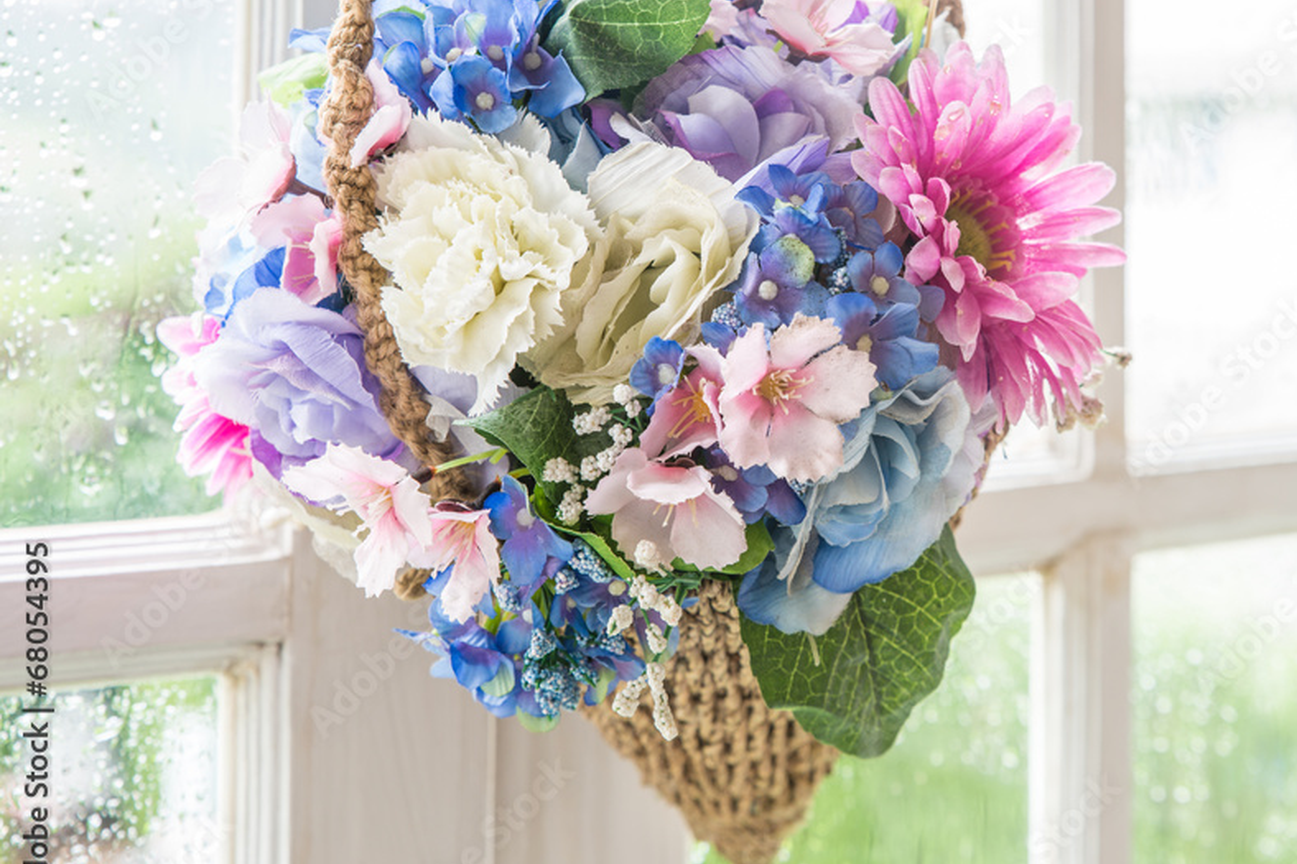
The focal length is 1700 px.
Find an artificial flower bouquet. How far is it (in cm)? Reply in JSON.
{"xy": [657, 305], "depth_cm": 43.8}
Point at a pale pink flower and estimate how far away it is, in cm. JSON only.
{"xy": [994, 222], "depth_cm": 46.4}
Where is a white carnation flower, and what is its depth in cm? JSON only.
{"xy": [478, 249], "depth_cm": 42.1}
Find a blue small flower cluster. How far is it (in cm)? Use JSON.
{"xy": [460, 61], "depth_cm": 44.1}
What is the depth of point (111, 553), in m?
0.55
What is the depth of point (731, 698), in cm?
50.5
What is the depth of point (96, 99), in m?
0.56
